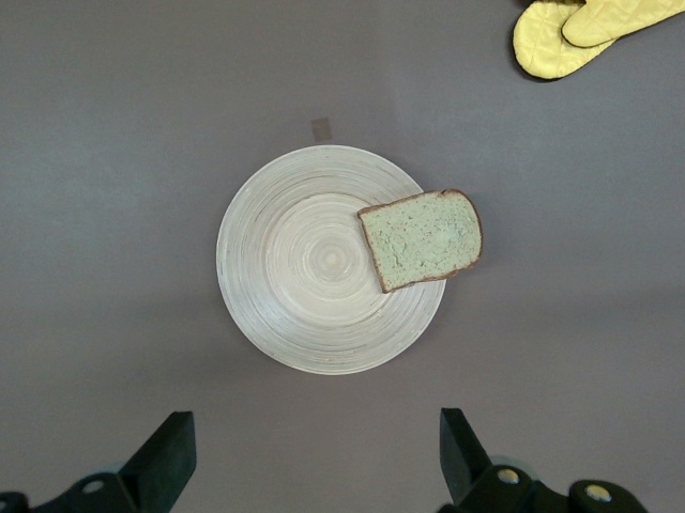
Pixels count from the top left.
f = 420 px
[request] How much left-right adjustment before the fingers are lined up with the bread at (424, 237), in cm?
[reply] 10.8 cm right, more or less.
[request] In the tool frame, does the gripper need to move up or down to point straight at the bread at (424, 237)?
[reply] You'd move up.
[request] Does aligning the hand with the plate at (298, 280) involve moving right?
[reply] no
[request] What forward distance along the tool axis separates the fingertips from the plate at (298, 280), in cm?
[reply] About 41.0 cm.
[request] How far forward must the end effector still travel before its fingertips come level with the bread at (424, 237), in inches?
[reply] 14.2 in ahead.
